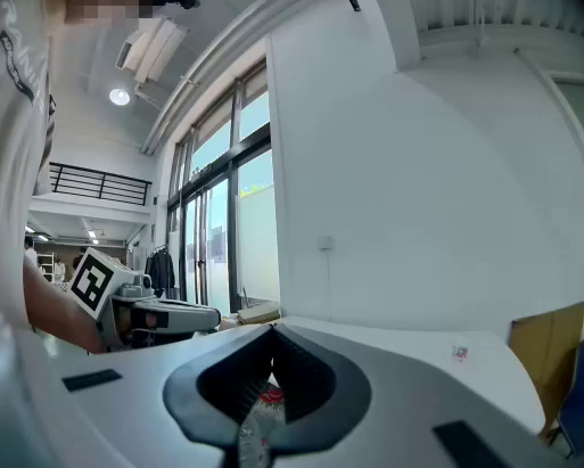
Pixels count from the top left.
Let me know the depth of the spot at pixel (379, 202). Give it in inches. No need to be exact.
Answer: It's 36 in away.
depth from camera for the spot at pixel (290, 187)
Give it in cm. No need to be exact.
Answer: The camera is 126 cm from the spot at pixel (290, 187).
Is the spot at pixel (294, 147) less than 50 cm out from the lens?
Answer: no
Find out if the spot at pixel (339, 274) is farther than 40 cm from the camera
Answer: yes
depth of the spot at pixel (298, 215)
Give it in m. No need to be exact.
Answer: Close to 1.19 m.
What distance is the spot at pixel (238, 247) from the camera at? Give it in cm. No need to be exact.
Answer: Depth: 197 cm.
